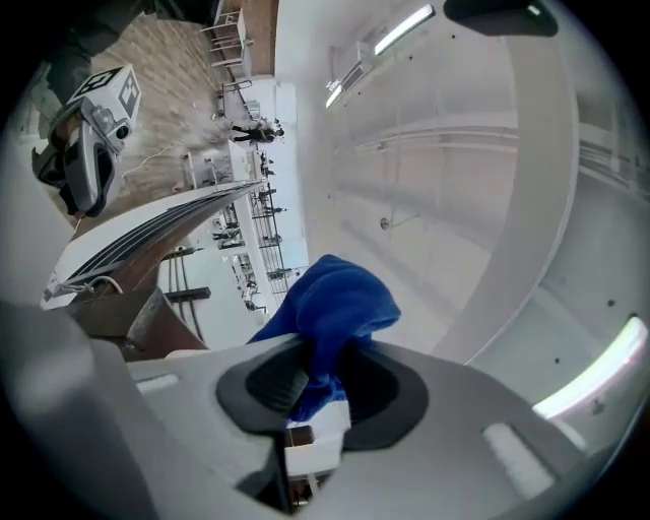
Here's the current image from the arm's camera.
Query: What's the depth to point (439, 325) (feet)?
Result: 7.3 feet from the camera.
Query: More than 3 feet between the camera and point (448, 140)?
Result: yes
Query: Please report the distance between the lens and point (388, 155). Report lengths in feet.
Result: It's 8.6 feet away.
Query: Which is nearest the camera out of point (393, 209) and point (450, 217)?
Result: It's point (450, 217).
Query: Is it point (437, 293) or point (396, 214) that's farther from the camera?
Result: Point (396, 214), it's more distant.
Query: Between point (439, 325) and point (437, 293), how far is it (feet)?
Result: Just about 2.0 feet.
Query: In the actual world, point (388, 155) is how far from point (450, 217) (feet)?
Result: About 5.9 feet.
